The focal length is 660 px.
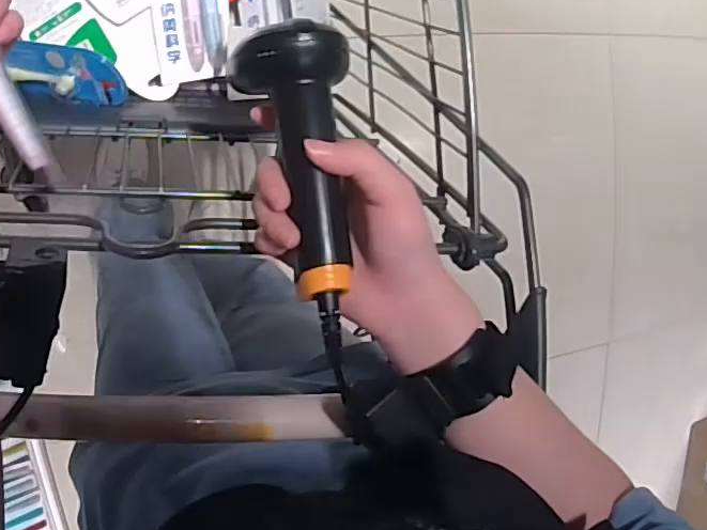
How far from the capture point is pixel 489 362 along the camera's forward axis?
0.34 m

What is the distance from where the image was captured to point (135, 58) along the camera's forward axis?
1.743 feet

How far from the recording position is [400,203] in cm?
32.2

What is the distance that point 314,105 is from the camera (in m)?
0.33

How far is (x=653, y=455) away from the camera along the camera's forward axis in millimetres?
1865

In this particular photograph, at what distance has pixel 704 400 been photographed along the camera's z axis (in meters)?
1.84

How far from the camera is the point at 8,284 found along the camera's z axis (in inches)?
10.29

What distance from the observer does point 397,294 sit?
0.34m

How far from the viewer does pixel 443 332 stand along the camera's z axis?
0.34 meters
